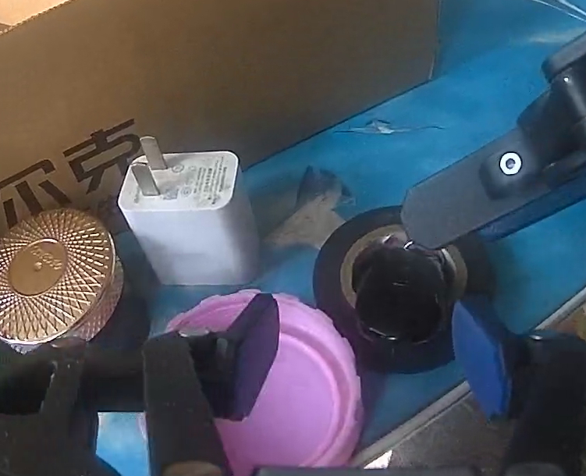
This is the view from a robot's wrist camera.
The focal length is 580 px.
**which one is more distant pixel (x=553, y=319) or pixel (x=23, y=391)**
Pixel (x=553, y=319)

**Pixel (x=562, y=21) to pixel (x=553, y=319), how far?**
Around 22.1cm

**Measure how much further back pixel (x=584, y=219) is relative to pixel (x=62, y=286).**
Around 4.0cm

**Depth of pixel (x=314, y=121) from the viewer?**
Around 27.3cm

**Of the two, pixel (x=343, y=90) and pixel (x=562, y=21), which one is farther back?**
Pixel (x=562, y=21)

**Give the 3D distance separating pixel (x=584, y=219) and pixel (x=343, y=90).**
Around 12.6cm

